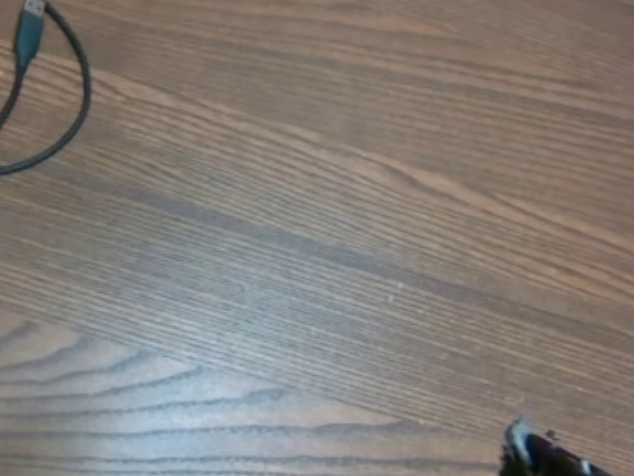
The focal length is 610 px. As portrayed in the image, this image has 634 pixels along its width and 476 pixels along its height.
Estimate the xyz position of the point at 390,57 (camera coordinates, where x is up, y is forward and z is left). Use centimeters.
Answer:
(12.8, 44.8, -5.0)

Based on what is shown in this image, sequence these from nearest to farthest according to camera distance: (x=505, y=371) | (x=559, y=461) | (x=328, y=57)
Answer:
(x=559, y=461), (x=505, y=371), (x=328, y=57)

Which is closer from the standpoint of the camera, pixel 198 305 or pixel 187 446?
pixel 187 446

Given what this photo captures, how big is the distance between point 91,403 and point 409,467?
0.179 meters

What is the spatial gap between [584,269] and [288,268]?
208mm

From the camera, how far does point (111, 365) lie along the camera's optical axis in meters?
0.310

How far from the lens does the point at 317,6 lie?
0.442 meters

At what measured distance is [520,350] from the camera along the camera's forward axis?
1.323ft

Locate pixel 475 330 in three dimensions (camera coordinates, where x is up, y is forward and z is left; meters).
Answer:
(-0.057, 0.397, -0.095)

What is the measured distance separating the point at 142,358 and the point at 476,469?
20.1cm

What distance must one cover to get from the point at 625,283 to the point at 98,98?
369 millimetres

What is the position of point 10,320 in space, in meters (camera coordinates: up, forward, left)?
(-0.044, 0.298, 0.160)

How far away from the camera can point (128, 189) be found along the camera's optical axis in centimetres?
34.5

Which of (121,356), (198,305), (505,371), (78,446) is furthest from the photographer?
(505,371)

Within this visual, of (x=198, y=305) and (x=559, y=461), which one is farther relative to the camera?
(x=198, y=305)

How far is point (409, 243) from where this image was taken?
0.401m

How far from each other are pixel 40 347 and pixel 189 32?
8.80 inches

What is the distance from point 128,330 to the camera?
0.319 m

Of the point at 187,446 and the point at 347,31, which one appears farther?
the point at 347,31

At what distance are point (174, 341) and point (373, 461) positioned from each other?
129 millimetres

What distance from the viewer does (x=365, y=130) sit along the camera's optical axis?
419 millimetres

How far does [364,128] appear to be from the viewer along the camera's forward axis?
419 millimetres

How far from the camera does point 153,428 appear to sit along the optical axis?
30.7 cm
